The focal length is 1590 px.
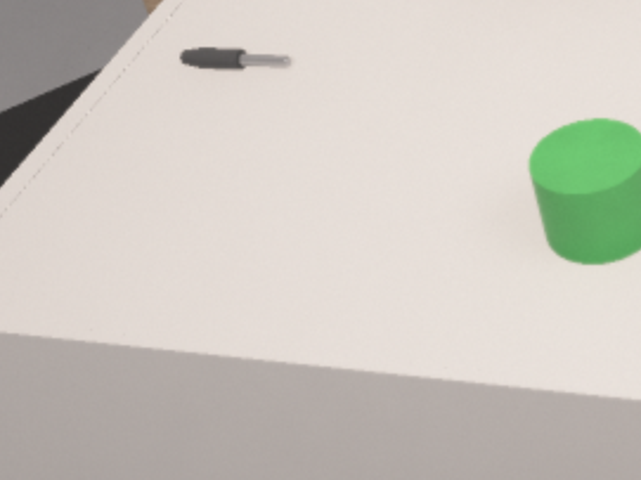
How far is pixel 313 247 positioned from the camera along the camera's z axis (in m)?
0.457

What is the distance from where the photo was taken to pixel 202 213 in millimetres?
483

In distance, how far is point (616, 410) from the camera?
1.259 feet

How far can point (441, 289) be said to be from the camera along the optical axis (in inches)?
16.84
